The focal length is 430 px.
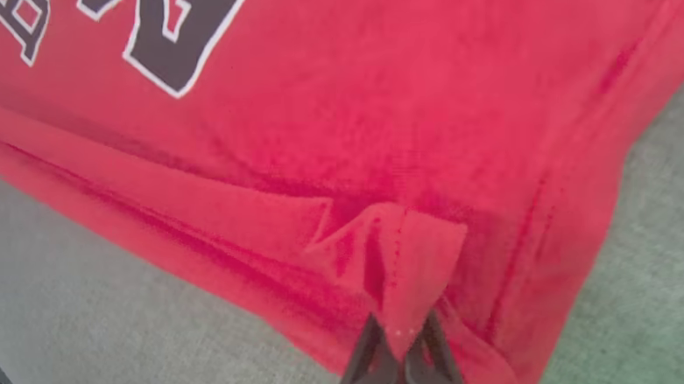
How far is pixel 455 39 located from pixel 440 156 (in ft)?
0.11

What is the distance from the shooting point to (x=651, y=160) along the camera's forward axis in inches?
4.13

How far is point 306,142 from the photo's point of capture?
0.473ft

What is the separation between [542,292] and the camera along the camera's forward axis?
0.10 metres

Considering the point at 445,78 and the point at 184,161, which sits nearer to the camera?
the point at 445,78

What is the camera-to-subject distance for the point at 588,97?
108 millimetres

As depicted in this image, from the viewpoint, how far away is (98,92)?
0.19 meters

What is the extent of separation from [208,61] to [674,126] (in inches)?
5.91

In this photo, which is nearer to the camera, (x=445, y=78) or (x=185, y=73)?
(x=445, y=78)

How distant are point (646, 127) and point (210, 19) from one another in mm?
147

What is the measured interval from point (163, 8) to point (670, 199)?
0.607ft

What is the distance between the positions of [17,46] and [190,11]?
102mm

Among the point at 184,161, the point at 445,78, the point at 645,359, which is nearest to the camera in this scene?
the point at 645,359

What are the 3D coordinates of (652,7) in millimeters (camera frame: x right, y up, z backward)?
(79, 47, -105)

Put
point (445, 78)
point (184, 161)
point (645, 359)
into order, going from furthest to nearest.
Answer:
1. point (184, 161)
2. point (445, 78)
3. point (645, 359)

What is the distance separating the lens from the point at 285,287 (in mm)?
135

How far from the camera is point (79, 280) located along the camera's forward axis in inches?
7.43

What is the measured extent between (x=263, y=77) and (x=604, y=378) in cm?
14.0

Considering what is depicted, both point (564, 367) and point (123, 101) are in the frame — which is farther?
point (123, 101)

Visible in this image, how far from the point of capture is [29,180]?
192 mm

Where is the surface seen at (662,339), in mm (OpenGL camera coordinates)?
(82, -37, -98)

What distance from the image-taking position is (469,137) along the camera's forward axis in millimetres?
119

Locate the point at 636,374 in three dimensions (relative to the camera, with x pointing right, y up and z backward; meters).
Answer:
(0.076, -0.047, -0.099)
